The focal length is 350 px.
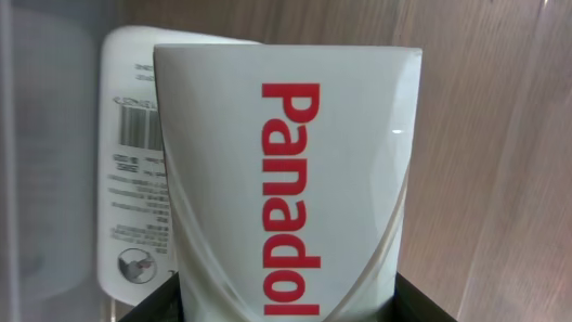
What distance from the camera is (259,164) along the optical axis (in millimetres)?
66

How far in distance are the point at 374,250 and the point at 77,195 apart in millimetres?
129

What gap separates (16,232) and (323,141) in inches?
5.80

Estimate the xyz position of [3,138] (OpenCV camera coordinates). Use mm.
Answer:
(-110, -9, 136)

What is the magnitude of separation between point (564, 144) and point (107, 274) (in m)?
0.221

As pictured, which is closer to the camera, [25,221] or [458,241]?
[25,221]

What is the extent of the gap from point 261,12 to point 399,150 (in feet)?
0.323

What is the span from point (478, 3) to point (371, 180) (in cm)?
13.3

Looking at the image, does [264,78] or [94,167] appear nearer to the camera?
[264,78]

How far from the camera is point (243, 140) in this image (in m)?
0.065

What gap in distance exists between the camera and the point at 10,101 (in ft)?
0.439

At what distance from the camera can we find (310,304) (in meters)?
0.072

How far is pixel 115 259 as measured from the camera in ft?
0.402

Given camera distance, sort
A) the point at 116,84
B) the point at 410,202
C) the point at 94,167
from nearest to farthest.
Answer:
the point at 116,84, the point at 94,167, the point at 410,202

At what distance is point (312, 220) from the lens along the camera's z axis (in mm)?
68

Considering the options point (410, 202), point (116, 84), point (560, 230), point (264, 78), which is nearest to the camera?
point (264, 78)

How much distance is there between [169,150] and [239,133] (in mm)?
15

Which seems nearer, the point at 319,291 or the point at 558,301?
the point at 319,291

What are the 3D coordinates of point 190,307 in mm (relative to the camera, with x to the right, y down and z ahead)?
(-21, 32, 76)

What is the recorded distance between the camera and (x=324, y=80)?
64 mm

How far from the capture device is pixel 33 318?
15.6 centimetres

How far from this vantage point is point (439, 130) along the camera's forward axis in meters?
0.166

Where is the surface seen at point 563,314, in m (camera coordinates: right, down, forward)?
(0.168, 0.093, 0.208)
